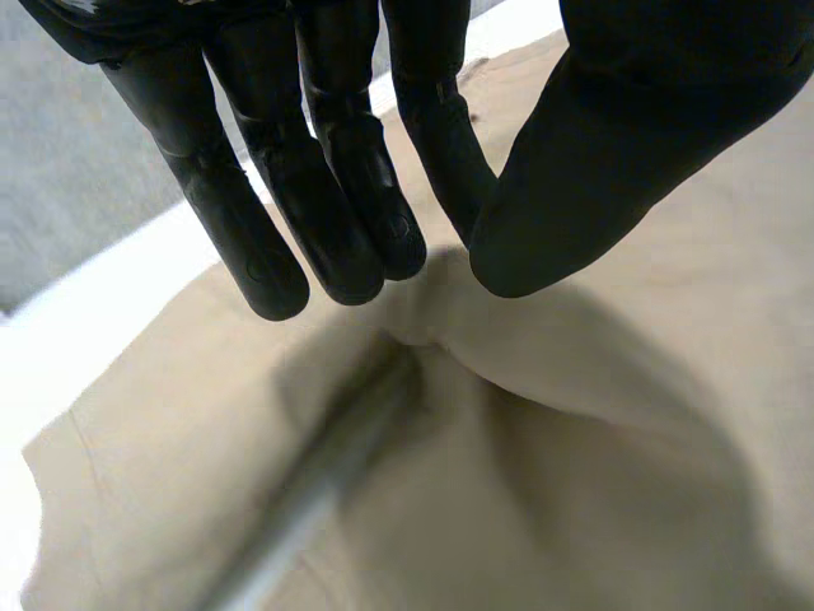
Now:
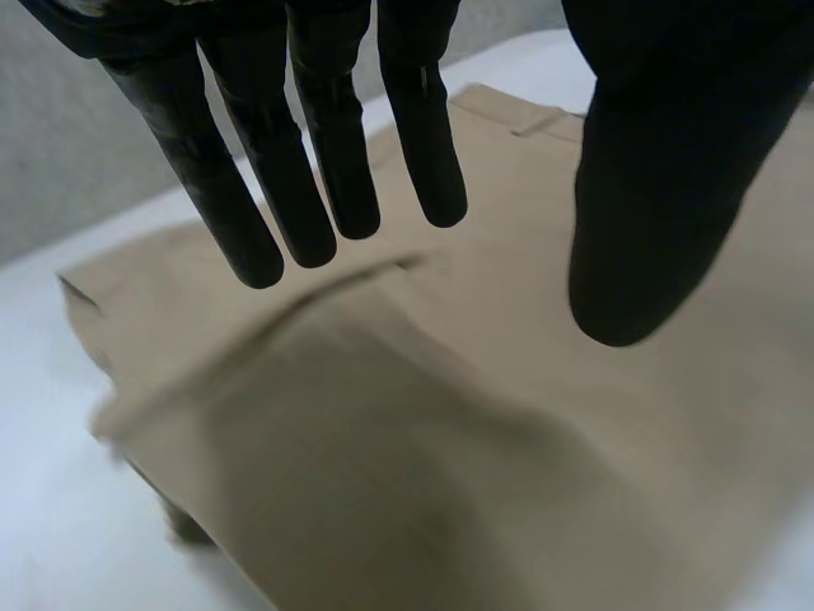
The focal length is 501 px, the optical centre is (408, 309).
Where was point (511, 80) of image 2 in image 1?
out of view
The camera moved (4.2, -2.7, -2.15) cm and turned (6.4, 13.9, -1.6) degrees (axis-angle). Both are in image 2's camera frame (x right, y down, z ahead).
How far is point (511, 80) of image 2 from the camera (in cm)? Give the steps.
Match in image 1: out of view, so can't triangulate
Depth by eye ≈ 77.7 cm
